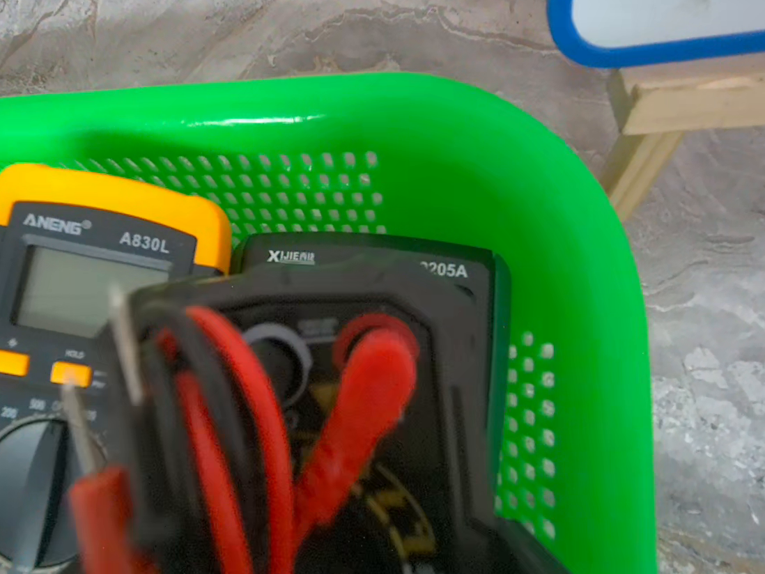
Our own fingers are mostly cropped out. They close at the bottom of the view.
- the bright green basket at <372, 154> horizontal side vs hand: right
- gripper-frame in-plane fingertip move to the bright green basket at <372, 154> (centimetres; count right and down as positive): 2, -5
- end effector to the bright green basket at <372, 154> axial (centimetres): 9
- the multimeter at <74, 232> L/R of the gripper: left
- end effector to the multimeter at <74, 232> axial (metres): 0.06
